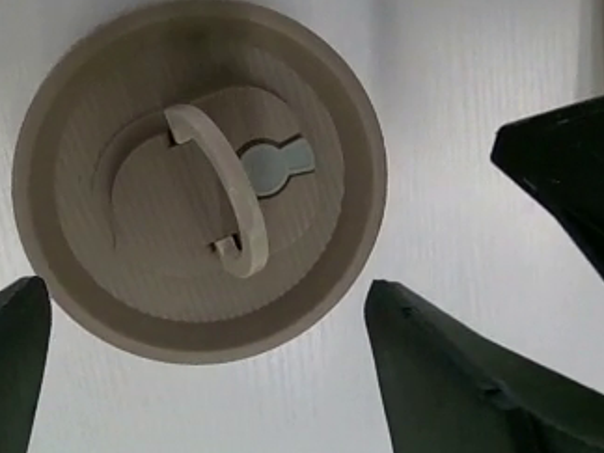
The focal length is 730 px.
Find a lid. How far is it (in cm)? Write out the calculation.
Pixel: (198, 179)
Edges: (12, 181), (384, 181)
Span in the image = 384 - 12 = 372 px
Actual span ≈ 11.2 cm
Distance from the camera = focal length × actual span / span in the image = 730 × 11.2 / 372 = 22.0 cm
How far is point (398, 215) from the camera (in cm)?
29.5
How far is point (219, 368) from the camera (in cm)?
30.4
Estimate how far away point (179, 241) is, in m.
0.226
